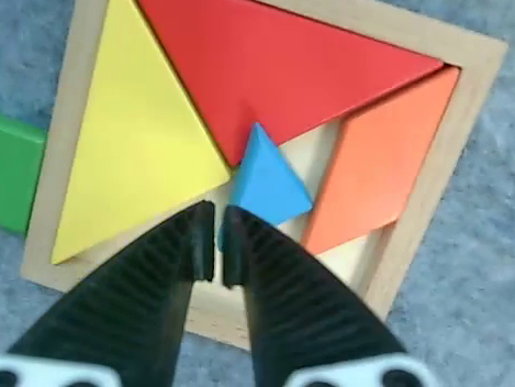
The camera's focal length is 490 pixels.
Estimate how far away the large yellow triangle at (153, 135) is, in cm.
14.7
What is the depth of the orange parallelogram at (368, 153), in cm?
14.6
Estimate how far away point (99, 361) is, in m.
0.077
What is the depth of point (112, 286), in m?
0.092
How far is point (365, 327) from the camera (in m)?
0.087
